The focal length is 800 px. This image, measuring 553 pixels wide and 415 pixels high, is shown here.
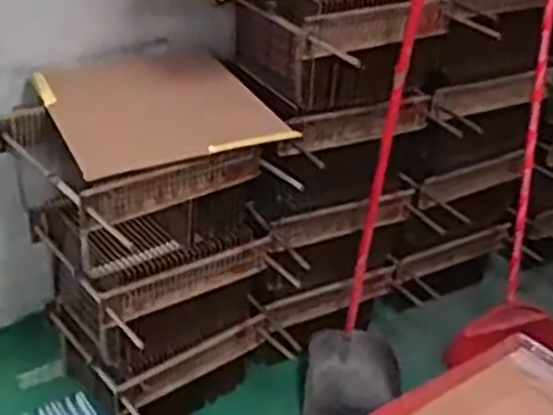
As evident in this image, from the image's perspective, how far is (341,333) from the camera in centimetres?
202.2

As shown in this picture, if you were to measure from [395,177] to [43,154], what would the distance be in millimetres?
834

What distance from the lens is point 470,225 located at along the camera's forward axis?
210.1cm

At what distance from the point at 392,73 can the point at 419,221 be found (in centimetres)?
46.1

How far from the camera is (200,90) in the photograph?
1.83m

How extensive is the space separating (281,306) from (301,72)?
599 millimetres

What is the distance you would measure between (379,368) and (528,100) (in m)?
0.75

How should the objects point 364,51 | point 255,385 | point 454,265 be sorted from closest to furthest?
point 364,51 < point 255,385 < point 454,265

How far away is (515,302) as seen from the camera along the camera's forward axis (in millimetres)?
2018

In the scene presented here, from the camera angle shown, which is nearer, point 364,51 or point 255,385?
point 364,51

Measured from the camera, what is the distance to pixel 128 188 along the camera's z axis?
1488 millimetres

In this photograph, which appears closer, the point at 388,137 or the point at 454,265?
the point at 388,137

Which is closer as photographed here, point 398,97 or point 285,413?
point 398,97

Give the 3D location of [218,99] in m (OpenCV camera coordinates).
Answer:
(-0.132, -0.244, 1.808)

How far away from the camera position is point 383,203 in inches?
77.14

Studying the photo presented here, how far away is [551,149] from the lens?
2.09 metres

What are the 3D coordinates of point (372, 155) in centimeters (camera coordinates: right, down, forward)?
(22.1, -12.0, 185.7)

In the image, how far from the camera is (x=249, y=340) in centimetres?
191.2

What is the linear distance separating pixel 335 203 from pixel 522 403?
714 mm

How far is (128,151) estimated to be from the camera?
1711 mm

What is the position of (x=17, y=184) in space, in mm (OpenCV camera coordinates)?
(-624, -56, 1901)

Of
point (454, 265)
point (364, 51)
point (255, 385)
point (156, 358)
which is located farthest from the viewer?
point (454, 265)

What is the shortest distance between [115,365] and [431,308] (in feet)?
3.25
